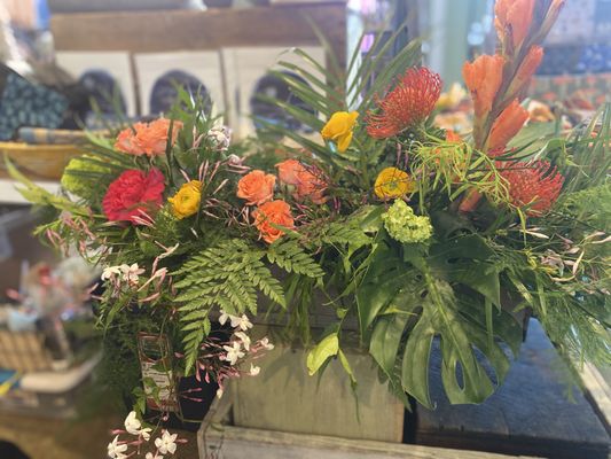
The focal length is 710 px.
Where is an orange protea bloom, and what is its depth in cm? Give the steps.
Position in the image: (406, 103)
Edges: (371, 135), (438, 75)
Apparent size = sqrt((438 - 371)**2 + (135 - 75)**2) = 90 px
Real size ~ 12.4 cm
Distance = focal length * real size / apparent size = 710 * 12.4 / 90 = 97.8 cm
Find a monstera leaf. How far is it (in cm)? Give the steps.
Position in the image: (441, 317)
Edges: (386, 246), (490, 393)
Apparent size = sqrt((490 - 386)**2 + (393 - 246)**2) = 180 px
Real size ~ 25.3 cm
Distance = focal length * real size / apparent size = 710 * 25.3 / 180 = 99.8 cm
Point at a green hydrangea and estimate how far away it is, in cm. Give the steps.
Position in the image: (406, 224)
Edges: (385, 212), (430, 236)
Apparent size = sqrt((430 - 385)**2 + (236 - 212)**2) = 51 px
Real size ~ 6.9 cm
Distance = focal length * real size / apparent size = 710 * 6.9 / 51 = 96.1 cm
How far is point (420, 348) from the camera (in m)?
0.983
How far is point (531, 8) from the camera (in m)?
0.930
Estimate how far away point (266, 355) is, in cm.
109.8
